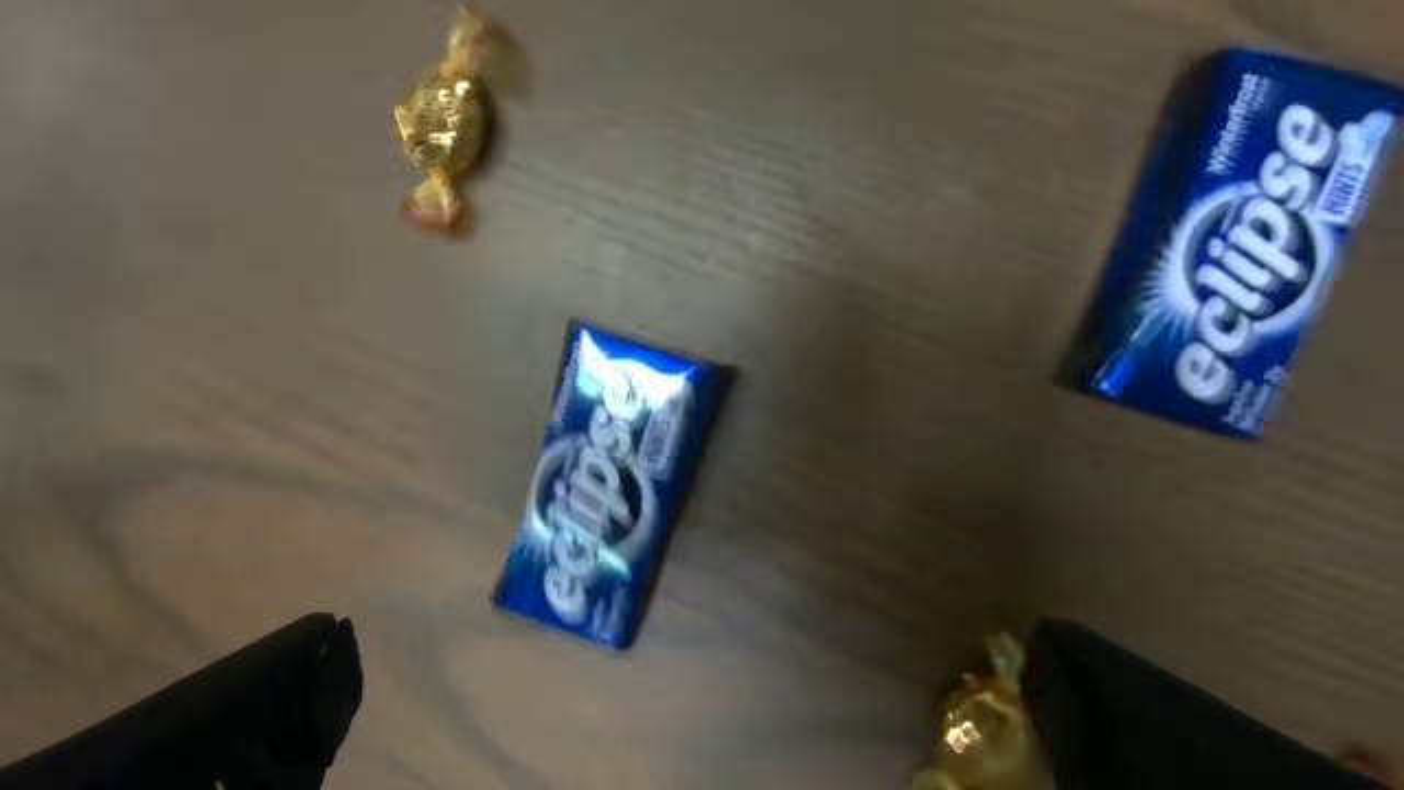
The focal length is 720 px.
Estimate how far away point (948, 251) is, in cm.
17.8
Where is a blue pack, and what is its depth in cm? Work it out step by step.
Location: (610, 488)
Edge pixels: (565, 630), (653, 345)
Size in pixels = √((653 - 565)² + (630 - 345)²) = 298 px
True size ≈ 7.9 cm
Distance from the camera = focal length × true size / size in pixels = 720 × 7.9 / 298 = 19.1 cm
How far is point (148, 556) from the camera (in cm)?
21.7
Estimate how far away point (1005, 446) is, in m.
0.182
